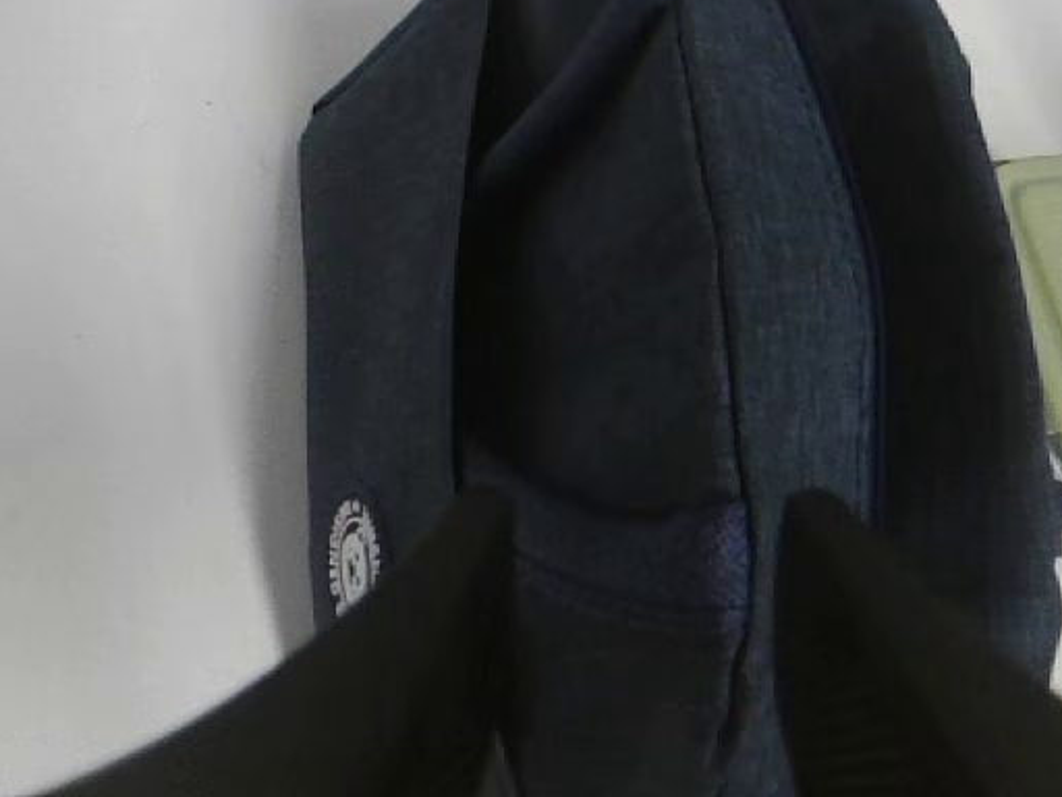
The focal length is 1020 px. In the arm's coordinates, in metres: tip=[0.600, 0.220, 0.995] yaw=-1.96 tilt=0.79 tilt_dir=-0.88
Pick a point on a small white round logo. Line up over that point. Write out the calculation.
Small white round logo: pixel (349, 551)
Spot straight below the gripper: (326, 580)
Gap right in the picture ≈ -0.006 m, after correcting for the viewing angle (in raw pixels, the point is right of the landing spot)
Gap up in the picture ≈ 0.006 m
Picture right, in the arm's axes = (cos(yaw), sin(yaw)) = (cos(-1.96), sin(-1.96)) = (-0.379, -0.925)
Picture up, in the arm's axes = (-sin(yaw), cos(yaw)) = (0.925, -0.379)
Move = gap right × picture right + gap up × picture up = -0.006 × (-0.379, -0.925) + 0.006 × (0.925, -0.379) = (0.008, 0.003) m
Target = tip + move = (0.600, 0.220) + (0.008, 0.003) = (0.608, 0.223) m
Length of the move = √(0.008² + 0.003²) = 0.009 m
Lined up to begin with (within 0.02 m)? 0.009 < 0.02, so yes
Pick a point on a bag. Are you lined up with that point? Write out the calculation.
Bag: pixel (753, 216)
Spot straight below the gripper: (326, 580)
Gap right in the picture ≈ 0.033 m
Gap up in the picture ≈ 0.058 m
Picture right, in the arm's axes = (cos(yaw), sin(yaw)) = (cos(-1.96), sin(-1.96)) = (-0.379, -0.925)
Picture up, in the arm's axes = (-sin(yaw), cos(yaw)) = (0.925, -0.379)
Move = gap right × picture right + gap up × picture up = 0.033 × (-0.379, -0.925) + 0.058 × (0.925, -0.379) = (0.041, -0.053) m
Target = tip + move = (0.600, 0.220) + (0.041, -0.053) = (0.641, 0.167) m
Length of the move = √(0.041² + (-0.053)²) = 0.067 m
Lined up (within 0.02 m)? 0.067 ≥ 0.02, so no
